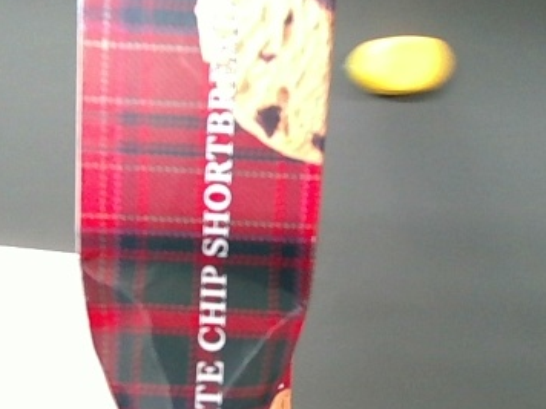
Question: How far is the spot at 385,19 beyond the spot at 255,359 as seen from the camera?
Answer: By about 45.2cm.

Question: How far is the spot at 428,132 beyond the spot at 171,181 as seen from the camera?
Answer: By about 45.3cm.

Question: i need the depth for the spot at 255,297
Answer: 9.7cm from the camera.

